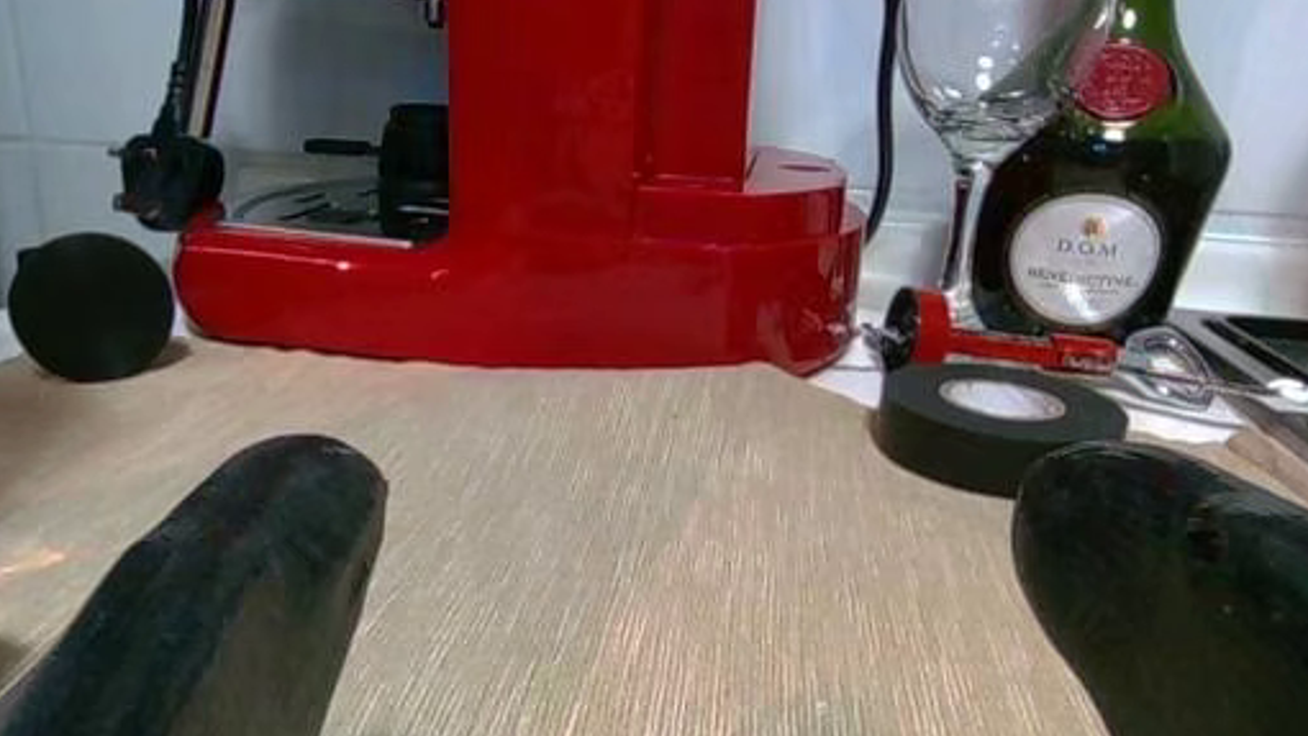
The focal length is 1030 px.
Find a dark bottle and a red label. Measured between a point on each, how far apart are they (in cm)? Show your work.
Dark bottle: at (1093, 211), depth: about 39.1 cm
Red label: at (1129, 83), depth: about 38.5 cm
Difference in the image plane: about 4.9 cm
Depth difference = 39.1 - 38.5 = 0.6 cm
Total distance = sqrt(difference in the image plane^2 + depth difference^2) = sqrt(4.9^2 + 0.6^2) = 4.9 cm
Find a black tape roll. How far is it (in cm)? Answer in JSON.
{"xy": [939, 424], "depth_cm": 28.0}
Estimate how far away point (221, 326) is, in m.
0.375
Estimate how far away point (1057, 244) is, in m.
0.399
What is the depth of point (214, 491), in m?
0.083
